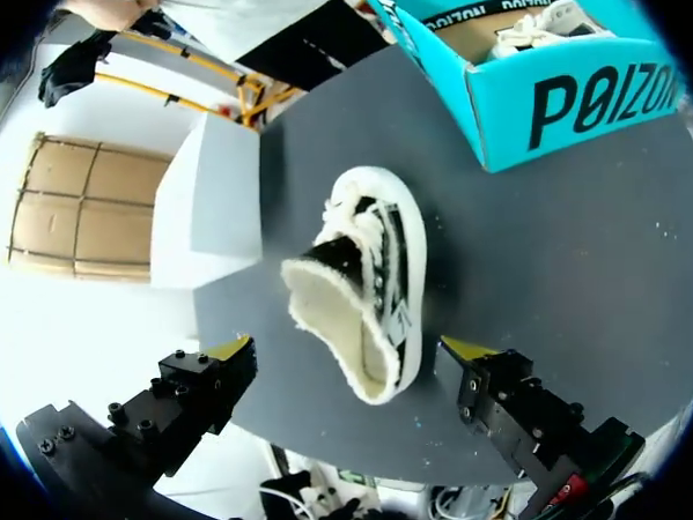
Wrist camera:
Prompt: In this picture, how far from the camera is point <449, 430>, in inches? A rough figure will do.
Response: 9 inches.

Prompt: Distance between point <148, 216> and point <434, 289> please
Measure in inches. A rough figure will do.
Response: 58 inches.

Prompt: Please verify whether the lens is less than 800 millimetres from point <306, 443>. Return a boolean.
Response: True

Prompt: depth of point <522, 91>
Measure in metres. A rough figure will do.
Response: 0.10 metres.

